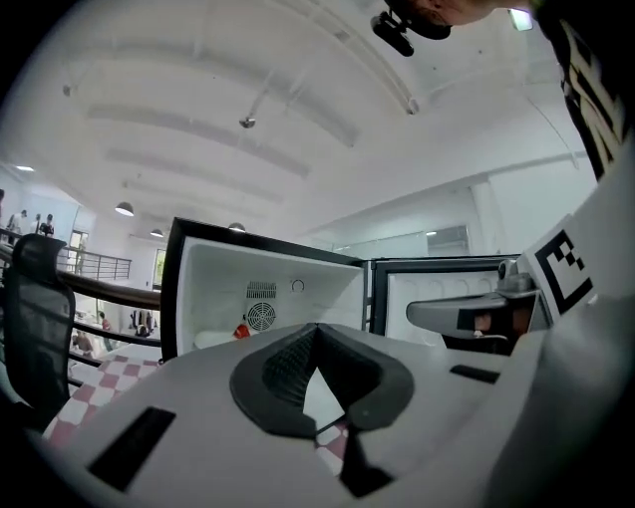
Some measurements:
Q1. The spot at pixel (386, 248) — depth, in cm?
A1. 347 centimeters

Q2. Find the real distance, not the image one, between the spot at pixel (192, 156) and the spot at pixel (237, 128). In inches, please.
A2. 47 inches

